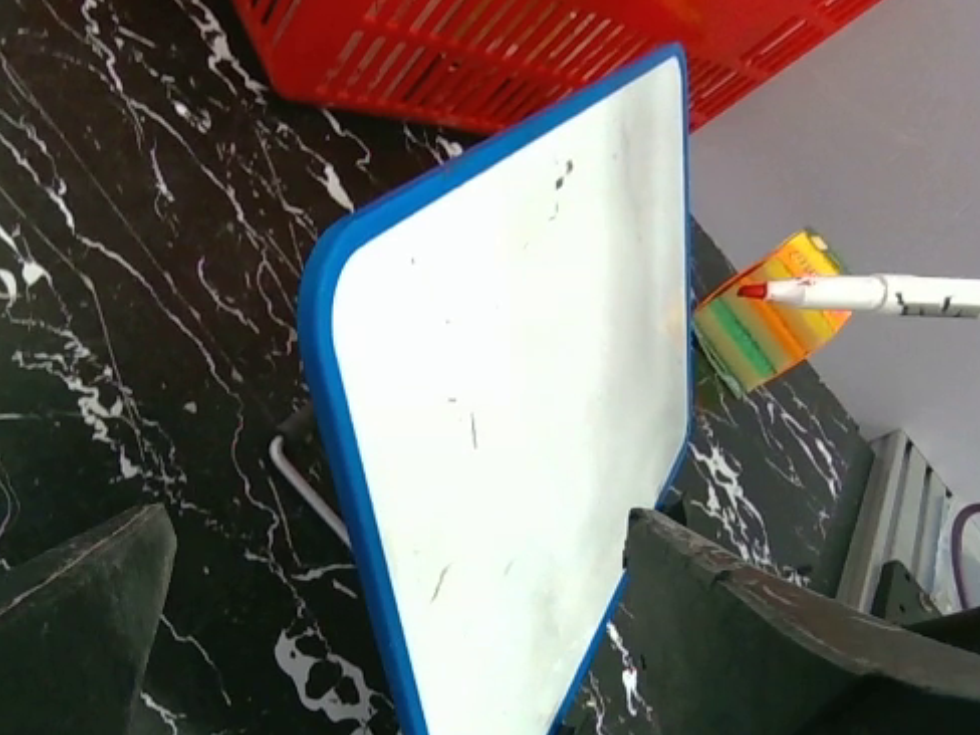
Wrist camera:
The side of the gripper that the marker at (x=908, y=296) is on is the right.
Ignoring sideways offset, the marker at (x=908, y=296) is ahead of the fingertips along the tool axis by 0.06 meters.
